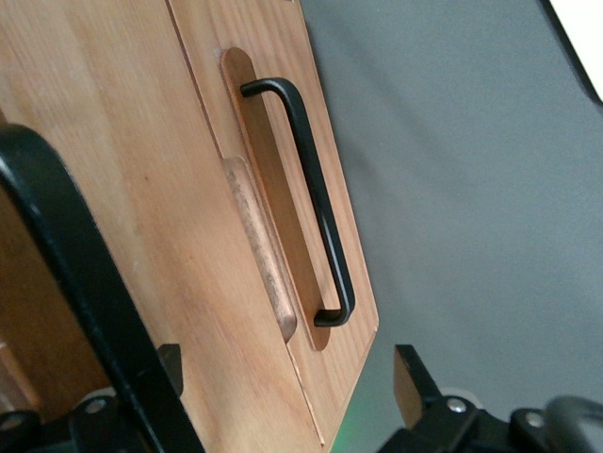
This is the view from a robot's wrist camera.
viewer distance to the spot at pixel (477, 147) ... 29 centimeters
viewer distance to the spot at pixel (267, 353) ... 21 centimeters
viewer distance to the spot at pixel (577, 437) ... 8 centimeters
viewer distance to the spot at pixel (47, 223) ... 7 centimeters
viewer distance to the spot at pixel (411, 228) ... 34 centimeters
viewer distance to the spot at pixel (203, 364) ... 16 centimeters
